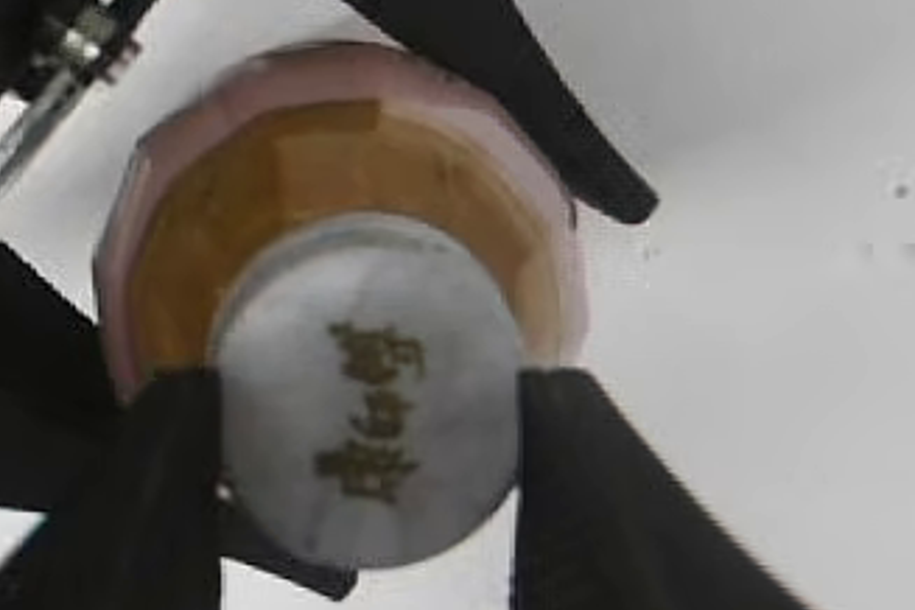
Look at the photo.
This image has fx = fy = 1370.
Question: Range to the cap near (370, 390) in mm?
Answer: Maybe 117 millimetres.

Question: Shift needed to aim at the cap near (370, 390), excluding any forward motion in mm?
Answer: Just 0 millimetres left and 9 millimetres up.

